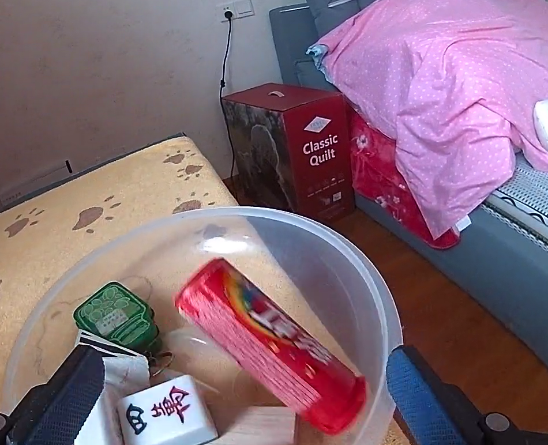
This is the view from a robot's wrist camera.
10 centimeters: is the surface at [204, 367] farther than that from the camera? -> yes
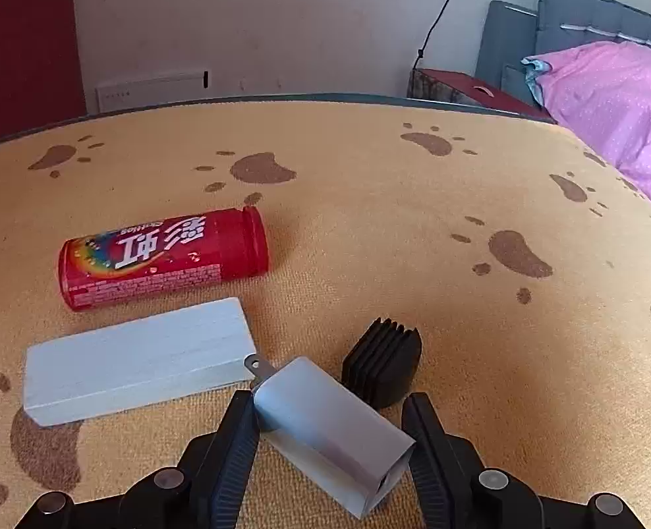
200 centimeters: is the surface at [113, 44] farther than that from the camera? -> no
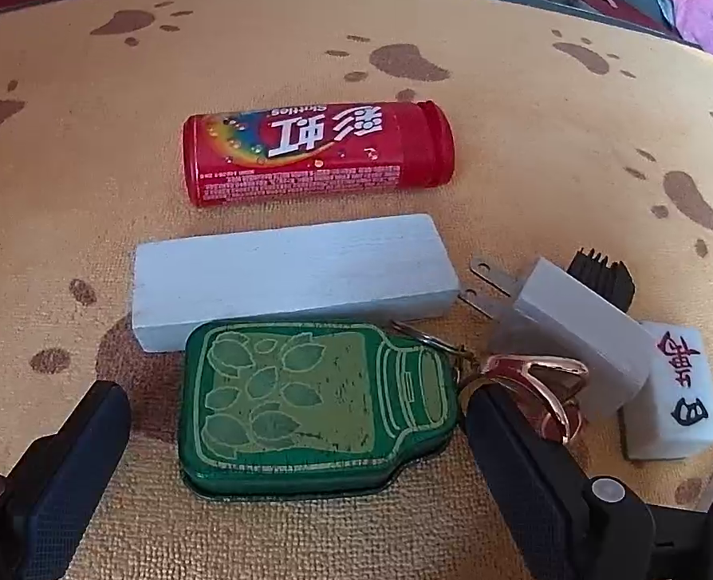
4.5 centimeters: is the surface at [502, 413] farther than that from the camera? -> yes
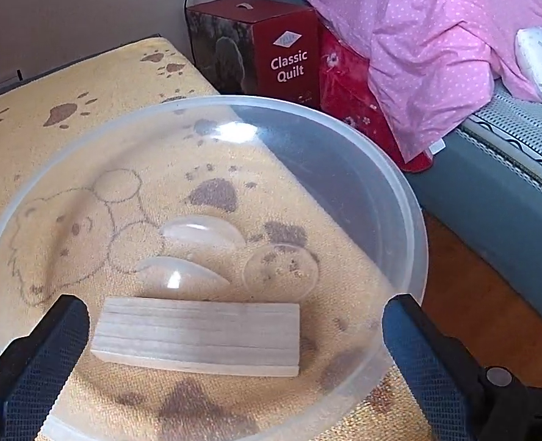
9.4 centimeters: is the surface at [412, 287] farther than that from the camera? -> yes
